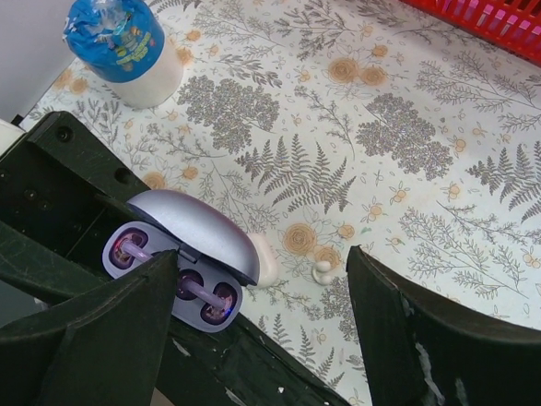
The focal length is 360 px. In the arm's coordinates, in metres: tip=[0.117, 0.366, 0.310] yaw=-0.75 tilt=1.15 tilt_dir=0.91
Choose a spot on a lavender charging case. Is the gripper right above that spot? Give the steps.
Lavender charging case: pixel (219, 259)
Going straight down, the gripper lands at: (262, 259)
Gap right in the image: about -0.013 m
Gap up in the image: about -0.002 m
Image right, in the arm's axes = (cos(yaw), sin(yaw)) = (cos(-0.75), sin(-0.75)) = (0.732, -0.682)
Image up, in the arm's axes = (-sin(yaw), cos(yaw)) = (0.682, 0.732)
Move = gap right * image right + gap up * image up = -0.013 * (0.732, -0.682) + (-0.002) * (0.682, 0.732) = (-0.011, 0.007) m
New position = tip + move = (0.117, 0.366) + (-0.011, 0.007) = (0.106, 0.373) m
Length of the move = sqrt((-0.011)^2 + 0.007^2) = 0.013 m
Lined up (within 0.02 m)? 0.013 < 0.02, so yes
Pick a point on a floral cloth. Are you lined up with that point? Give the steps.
Floral cloth: pixel (337, 120)
Going straight down, the gripper lands at: (262, 259)
Gap right in the image: about 0.038 m
Gap up in the image: about 0.219 m
Image right, in the arm's axes = (cos(yaw), sin(yaw)) = (cos(-0.75), sin(-0.75)) = (0.732, -0.682)
Image up, in the arm's axes = (-sin(yaw), cos(yaw)) = (0.682, 0.732)
Move = gap right * image right + gap up * image up = 0.038 * (0.732, -0.682) + 0.219 * (0.682, 0.732) = (0.177, 0.134) m
New position = tip + move = (0.117, 0.366) + (0.177, 0.134) = (0.294, 0.500) m
Length of the move = sqrt(0.177^2 + 0.134^2) = 0.222 m
Lined up (within 0.02 m)? 0.222 >= 0.02, so no
